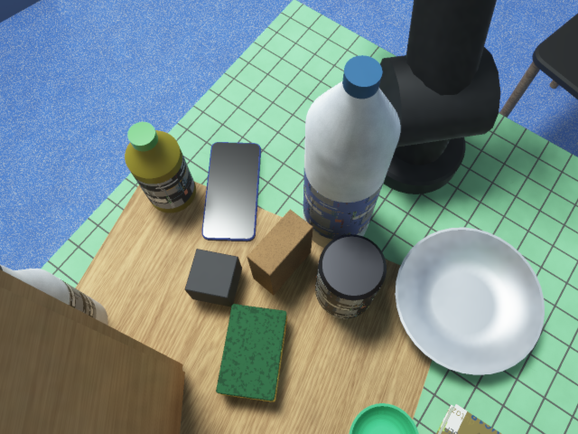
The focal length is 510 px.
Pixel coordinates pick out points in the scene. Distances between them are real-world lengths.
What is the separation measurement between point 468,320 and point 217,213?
349 millimetres

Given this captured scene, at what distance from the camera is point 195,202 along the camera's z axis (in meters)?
0.697

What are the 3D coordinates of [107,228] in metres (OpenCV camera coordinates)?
(-0.241, 0.015, 0.686)

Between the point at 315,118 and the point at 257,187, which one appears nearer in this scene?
the point at 315,118

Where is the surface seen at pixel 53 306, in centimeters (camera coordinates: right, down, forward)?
(-13.2, 5.0, 29.3)

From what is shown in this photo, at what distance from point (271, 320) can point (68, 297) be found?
21.9 cm

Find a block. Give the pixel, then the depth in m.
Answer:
(214,278), 0.604 m

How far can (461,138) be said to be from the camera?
69.0 centimetres

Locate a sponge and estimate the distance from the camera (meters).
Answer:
[252,353], 0.583 meters

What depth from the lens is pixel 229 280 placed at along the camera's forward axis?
60.3cm

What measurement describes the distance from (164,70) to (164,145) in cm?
134.7

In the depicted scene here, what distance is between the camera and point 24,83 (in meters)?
1.815

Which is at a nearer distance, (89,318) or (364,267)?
(89,318)

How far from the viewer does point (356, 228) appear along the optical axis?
60.6cm

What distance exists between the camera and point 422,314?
2.063 ft

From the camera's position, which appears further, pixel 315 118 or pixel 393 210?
pixel 393 210

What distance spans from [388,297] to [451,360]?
0.343 feet

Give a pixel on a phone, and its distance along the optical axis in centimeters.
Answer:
(232, 192), 69.3 centimeters

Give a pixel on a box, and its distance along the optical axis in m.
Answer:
[281, 251], 0.569 m

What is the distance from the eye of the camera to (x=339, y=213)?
0.554 metres

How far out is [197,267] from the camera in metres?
0.609
